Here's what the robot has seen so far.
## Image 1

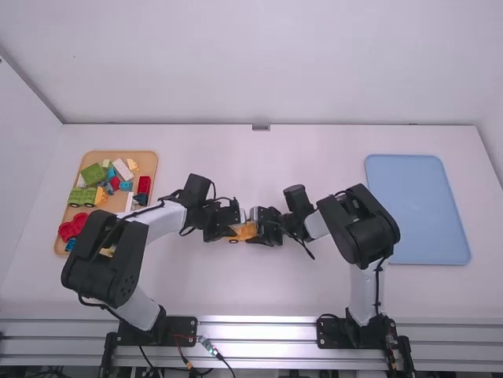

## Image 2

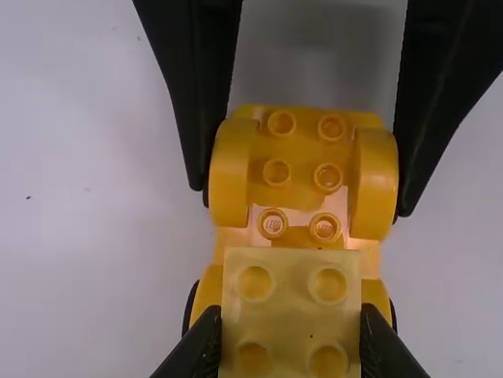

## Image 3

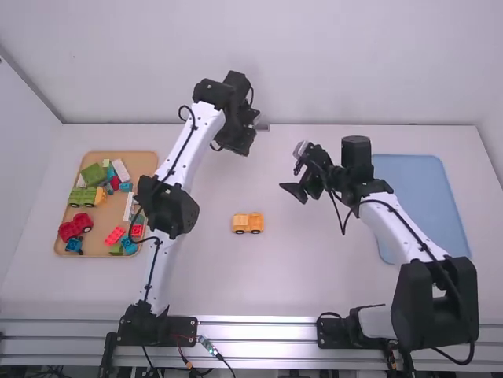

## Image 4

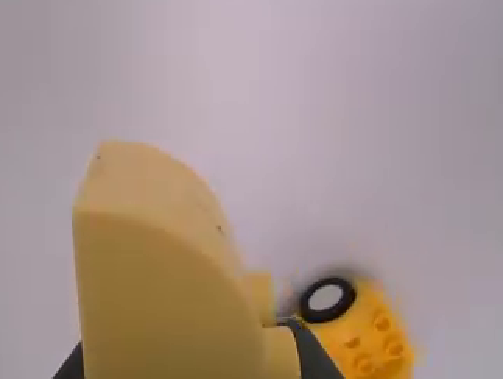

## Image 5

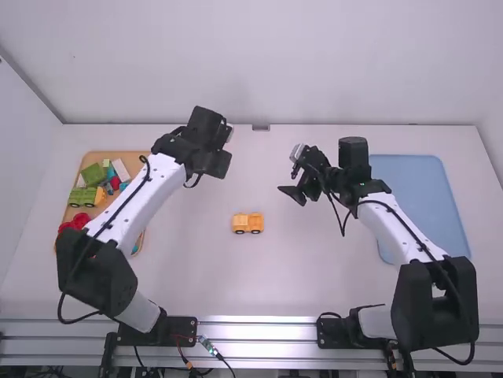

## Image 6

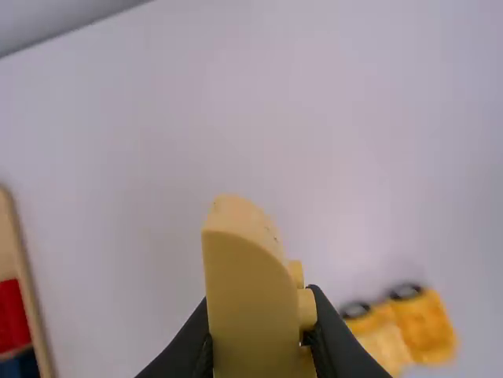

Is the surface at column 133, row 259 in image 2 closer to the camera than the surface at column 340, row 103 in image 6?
Yes

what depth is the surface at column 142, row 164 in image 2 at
14.5 cm

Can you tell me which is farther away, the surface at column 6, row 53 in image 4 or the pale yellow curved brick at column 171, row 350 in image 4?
The surface at column 6, row 53 in image 4

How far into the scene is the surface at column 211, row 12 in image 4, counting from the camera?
25.1 cm

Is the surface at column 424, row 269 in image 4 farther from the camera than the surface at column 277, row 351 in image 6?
Yes

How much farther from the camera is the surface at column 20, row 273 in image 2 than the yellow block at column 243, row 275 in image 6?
8.1 cm

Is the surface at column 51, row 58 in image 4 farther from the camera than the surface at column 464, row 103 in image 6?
No

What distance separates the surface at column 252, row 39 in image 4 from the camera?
25.9 cm

